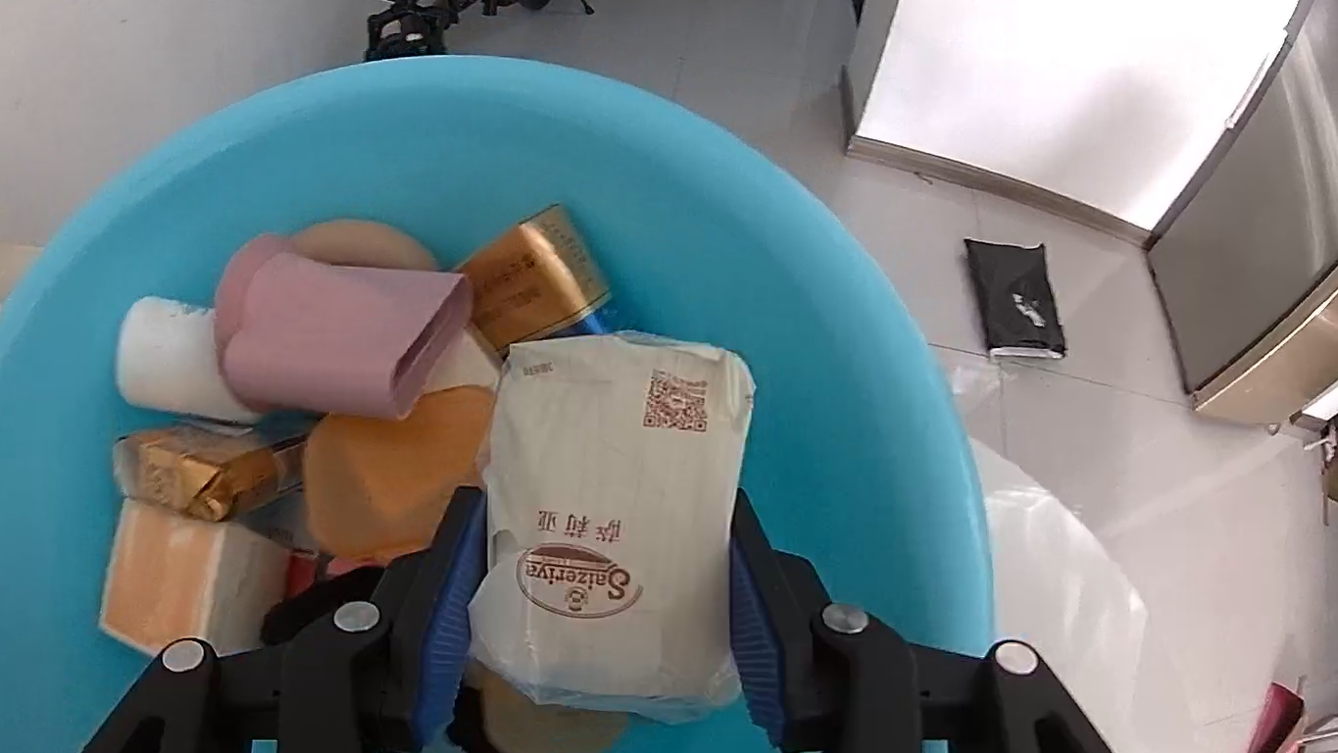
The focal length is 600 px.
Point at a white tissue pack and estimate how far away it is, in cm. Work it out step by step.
Pixel: (616, 525)
Opposite edges: (488, 520), (730, 531)
Apparent size = sqrt((730 - 488)**2 + (531 - 520)**2) = 242 px
Actual size ~ 4.6 cm
Depth = focal length * actual size / apparent size = 600 * 4.6 / 242 = 11.4 cm
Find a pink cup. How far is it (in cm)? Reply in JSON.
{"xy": [340, 337], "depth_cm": 15.5}
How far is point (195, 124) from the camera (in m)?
0.17
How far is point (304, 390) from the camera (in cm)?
15.0
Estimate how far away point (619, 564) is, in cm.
10.5
